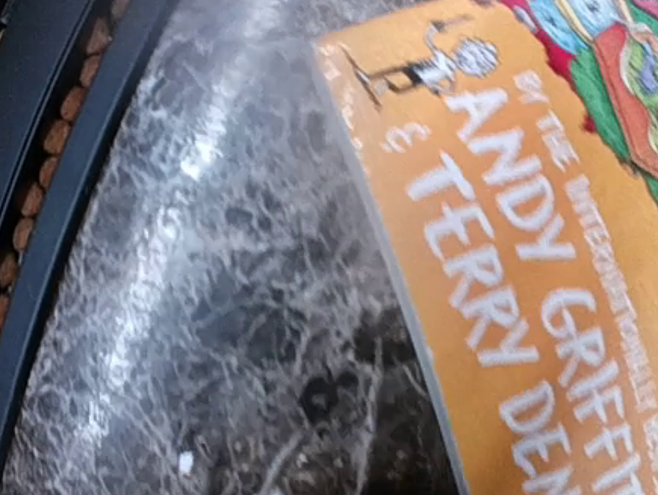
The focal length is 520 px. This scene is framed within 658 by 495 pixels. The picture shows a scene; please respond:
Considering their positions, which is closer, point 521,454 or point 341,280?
point 521,454

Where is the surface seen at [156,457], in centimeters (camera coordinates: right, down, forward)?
(-3.7, 4.6, 10.2)

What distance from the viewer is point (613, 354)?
0.079m

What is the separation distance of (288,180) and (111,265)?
1.60 inches

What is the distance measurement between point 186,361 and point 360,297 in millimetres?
38

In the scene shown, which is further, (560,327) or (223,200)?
(223,200)

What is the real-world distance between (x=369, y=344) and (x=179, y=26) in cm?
7.6

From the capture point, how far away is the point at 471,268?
78 mm

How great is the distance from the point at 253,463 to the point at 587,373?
69 millimetres

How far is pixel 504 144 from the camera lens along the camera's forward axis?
7.8 centimetres

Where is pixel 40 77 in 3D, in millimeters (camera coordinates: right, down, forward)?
(-63, -39, 99)

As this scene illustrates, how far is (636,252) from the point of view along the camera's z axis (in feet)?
0.257

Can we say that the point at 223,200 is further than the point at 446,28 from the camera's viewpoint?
Yes

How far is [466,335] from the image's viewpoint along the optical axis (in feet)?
0.255

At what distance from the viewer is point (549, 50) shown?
78 mm

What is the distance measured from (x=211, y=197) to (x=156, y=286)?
21 mm

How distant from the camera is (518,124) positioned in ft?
0.255

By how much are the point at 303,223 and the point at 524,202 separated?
4.3cm

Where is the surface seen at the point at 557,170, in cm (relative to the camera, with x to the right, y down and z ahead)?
(3.7, -1.3, 7.8)

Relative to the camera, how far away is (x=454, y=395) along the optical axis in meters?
0.078

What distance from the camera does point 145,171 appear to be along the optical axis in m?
0.100
